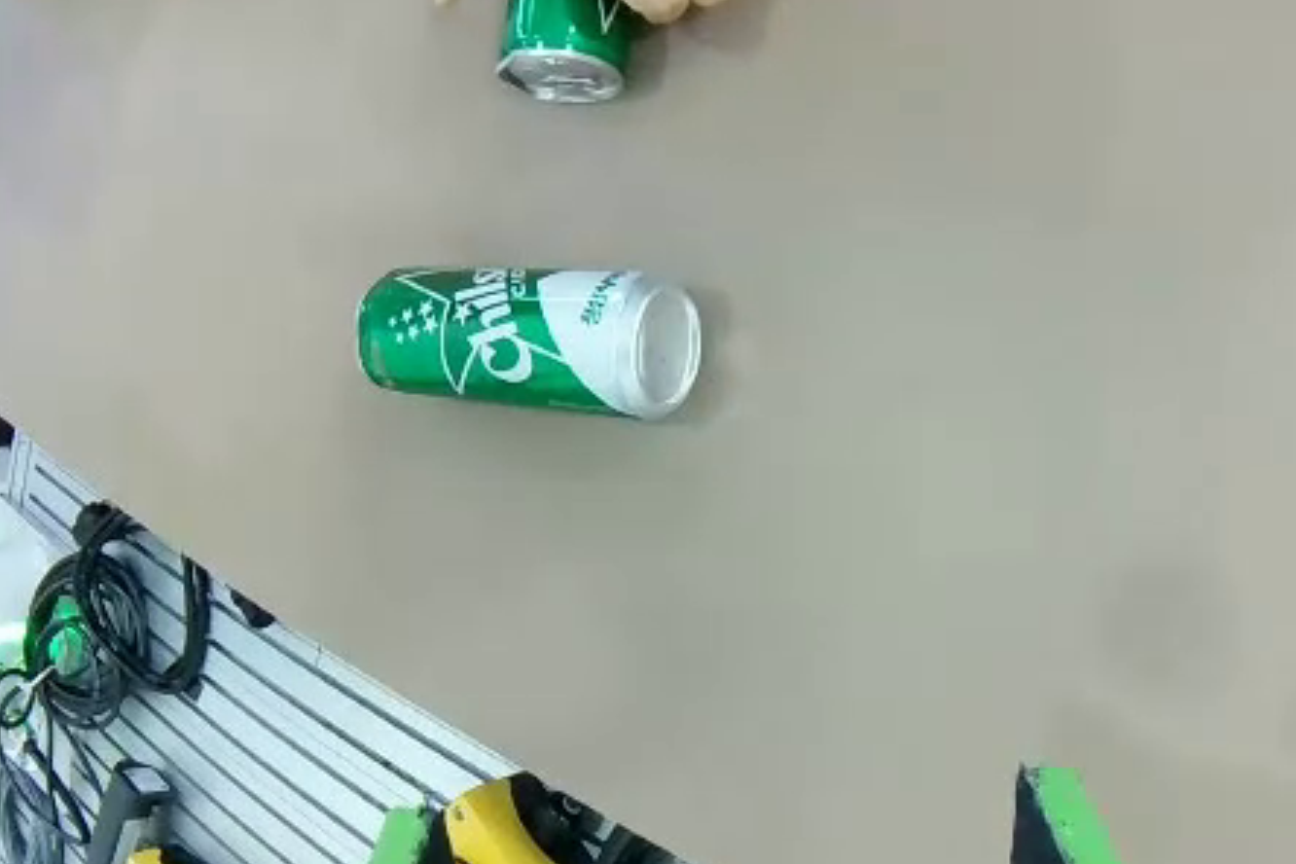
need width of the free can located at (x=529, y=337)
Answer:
The true width of the free can located at (x=529, y=337) is 50 mm.
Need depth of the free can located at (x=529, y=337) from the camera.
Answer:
Looking through the camera, the free can located at (x=529, y=337) is about 359 mm away.
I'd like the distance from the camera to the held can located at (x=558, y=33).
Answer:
Relative to the camera, the held can located at (x=558, y=33) sits at a depth of 362 mm.
